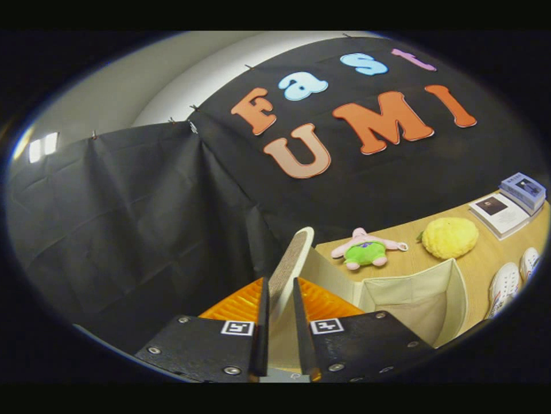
Camera distance of the surface at (404, 122)? Answer in inches.
Answer:
22.6 in
Camera distance of the surface at (420, 214)? Answer in inches.
Answer:
26.4 in
Camera distance of the surface at (265, 264)? Answer in inches.
Answer:
40.2 in
Camera distance of the surface at (356, 84)? Answer in inches.
Answer:
23.7 in
Camera distance of the surface at (233, 123)? Answer in inches.
Answer:
38.4 in
Camera distance of the surface at (123, 164)? Answer in inches.
Answer:
22.4 in
